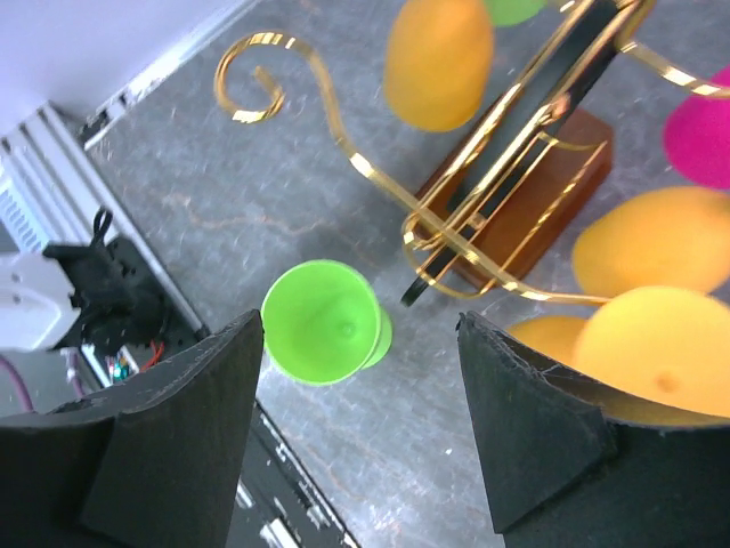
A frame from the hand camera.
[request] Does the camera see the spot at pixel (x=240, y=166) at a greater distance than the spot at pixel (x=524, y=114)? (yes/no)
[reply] yes
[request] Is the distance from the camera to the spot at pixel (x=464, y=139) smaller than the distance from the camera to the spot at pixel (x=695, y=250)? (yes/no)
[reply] no
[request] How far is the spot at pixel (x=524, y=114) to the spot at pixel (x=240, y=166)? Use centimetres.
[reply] around 39.2 centimetres
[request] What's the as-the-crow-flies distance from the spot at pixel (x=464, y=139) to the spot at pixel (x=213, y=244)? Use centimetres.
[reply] around 29.9 centimetres
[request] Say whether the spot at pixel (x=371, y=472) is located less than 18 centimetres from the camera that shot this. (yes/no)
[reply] no
